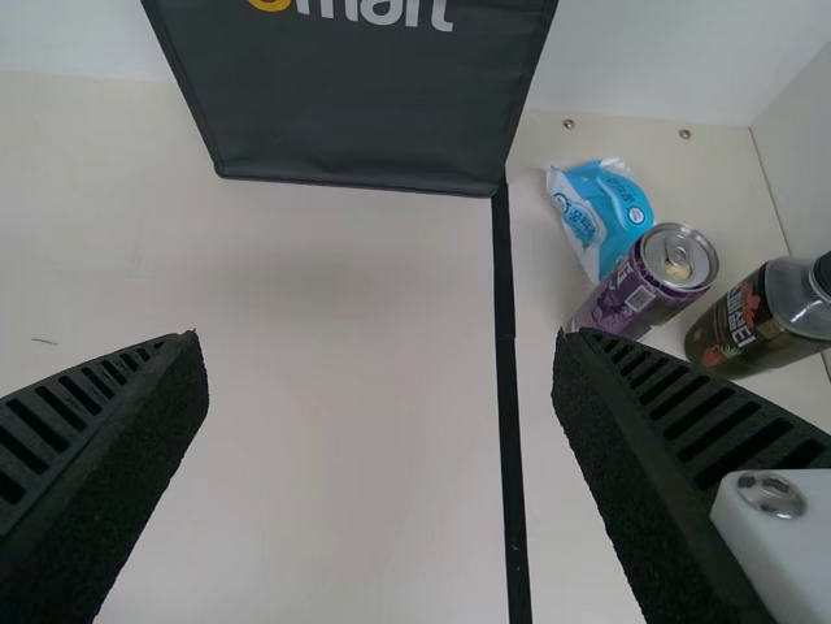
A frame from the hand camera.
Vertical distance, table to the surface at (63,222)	0cm
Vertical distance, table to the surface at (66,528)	35cm
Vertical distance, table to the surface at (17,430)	35cm
